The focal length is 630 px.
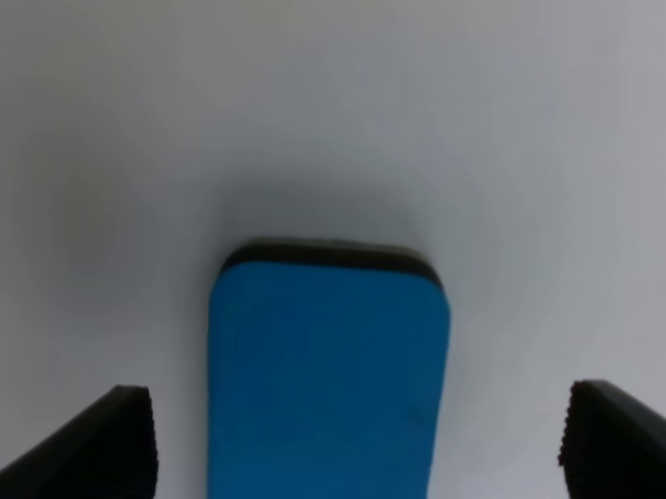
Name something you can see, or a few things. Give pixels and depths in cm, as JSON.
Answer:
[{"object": "eraser block", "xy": [328, 374], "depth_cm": 13.1}]

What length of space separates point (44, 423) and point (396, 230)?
0.096 meters

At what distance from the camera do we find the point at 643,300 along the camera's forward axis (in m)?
0.139

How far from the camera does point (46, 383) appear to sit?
0.489 feet

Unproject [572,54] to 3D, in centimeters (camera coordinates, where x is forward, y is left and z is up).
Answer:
(12.1, -4.6, 3.7)

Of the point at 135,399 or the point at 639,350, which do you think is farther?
the point at 639,350

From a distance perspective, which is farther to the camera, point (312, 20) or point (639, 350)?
point (639, 350)

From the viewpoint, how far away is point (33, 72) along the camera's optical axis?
0.407 ft

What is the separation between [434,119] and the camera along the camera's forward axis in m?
0.126

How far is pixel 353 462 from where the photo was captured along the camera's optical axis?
0.139 metres

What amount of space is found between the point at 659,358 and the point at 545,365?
0.025m

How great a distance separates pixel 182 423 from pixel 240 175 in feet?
0.208

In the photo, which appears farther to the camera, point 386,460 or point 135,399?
point 386,460

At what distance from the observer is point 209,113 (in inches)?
4.97

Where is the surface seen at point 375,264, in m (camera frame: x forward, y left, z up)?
(0.132, -0.009, -0.004)

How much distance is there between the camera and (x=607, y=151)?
0.419 ft

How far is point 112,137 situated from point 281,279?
4.4cm

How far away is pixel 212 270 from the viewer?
0.454 ft
